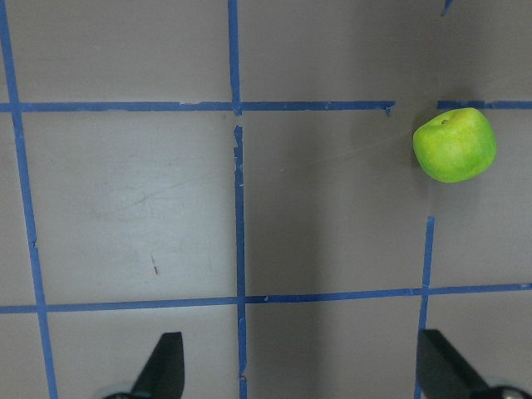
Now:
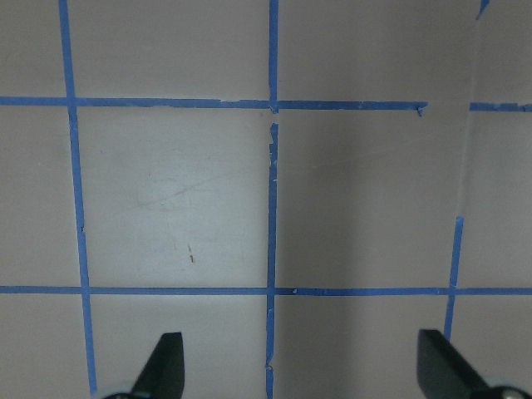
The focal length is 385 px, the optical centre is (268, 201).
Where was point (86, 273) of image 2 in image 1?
[42, 290]
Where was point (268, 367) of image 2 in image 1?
[242, 378]
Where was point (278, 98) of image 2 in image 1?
[241, 99]
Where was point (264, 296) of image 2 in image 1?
[234, 305]
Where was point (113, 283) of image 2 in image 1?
[72, 300]
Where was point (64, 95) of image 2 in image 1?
[6, 100]
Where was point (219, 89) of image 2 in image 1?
[178, 90]
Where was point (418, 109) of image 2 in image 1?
[386, 108]
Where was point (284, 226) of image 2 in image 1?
[252, 233]
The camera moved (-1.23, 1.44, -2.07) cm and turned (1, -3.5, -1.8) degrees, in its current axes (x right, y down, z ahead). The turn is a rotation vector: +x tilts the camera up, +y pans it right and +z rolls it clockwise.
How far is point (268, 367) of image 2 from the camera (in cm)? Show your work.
Same point in image 1: (242, 378)
Lens distortion: small
Without the rotation = (242, 378) rotated by (-1, 3.5, 1.8) degrees = (260, 385)
Shift in y = 385 − 367 = 18 px
Pixels from centre = 385 − 201 = 184 px
Depth = (focal length × move down − pixels from centre × move ahead) ÷ shift = (385 × 1.44 − 184 × (-2.07)) ÷ 18 = (554.4 − (-380.88)) ÷ 18 = 935.28 ÷ 18 = 52.0 cm
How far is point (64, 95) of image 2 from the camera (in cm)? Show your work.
Same point in image 1: (6, 100)
Lens distortion: small
Without the rotation = (6, 100) rotated by (-1, 3.5, 1.8) degrees = (43, 103)
Shift in x = 43 − 64 = -21 px
Pixels from centre = 43 − 268 = -225 px
Depth = (focal length × move right − pixels from centre × move ahead) ÷ shift = (385 × (-1.23) − (-225) × (-2.07)) ÷ (-21) = (-473.55 − 465.75) ÷ (-21) = -939.3 ÷ (-21) = 44.7 cm
